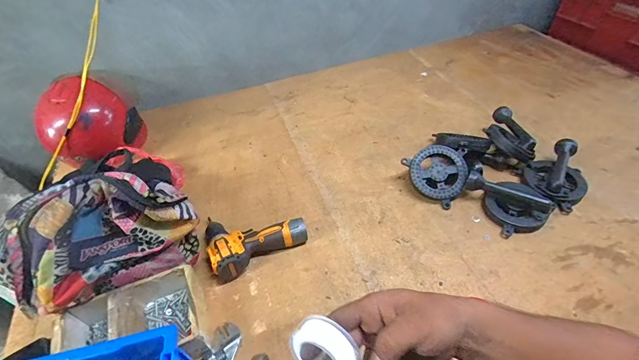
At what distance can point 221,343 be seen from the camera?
0.573 m

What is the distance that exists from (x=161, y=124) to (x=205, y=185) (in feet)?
1.135

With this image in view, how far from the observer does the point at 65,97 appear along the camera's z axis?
82.4 cm

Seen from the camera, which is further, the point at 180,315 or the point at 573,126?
the point at 573,126

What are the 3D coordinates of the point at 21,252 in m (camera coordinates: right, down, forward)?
(-0.474, 0.115, 0.513)

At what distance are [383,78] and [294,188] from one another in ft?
2.000

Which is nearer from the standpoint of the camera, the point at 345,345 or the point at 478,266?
the point at 345,345

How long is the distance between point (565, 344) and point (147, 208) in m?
0.566

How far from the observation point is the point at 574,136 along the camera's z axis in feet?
3.072

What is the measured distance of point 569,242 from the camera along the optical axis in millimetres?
688

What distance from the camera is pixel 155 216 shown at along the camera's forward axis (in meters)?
0.538

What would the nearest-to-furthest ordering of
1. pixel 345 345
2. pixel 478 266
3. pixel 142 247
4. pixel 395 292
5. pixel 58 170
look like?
pixel 345 345 < pixel 395 292 < pixel 142 247 < pixel 478 266 < pixel 58 170

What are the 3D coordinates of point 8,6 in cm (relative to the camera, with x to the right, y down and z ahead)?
(-80.1, -44.8, 83.5)

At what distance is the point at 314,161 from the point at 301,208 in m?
0.173

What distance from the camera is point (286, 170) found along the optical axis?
894 millimetres

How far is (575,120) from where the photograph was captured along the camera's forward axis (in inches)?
38.73

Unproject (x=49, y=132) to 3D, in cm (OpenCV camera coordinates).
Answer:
(-70.0, -12.2, 83.6)

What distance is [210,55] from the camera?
1.120 meters

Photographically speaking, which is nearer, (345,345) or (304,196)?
(345,345)

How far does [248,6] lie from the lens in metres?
1.094

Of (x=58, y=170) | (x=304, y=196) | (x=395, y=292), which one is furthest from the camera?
(x=58, y=170)

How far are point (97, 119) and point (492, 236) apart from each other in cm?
102.4

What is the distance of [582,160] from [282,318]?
2.770 ft
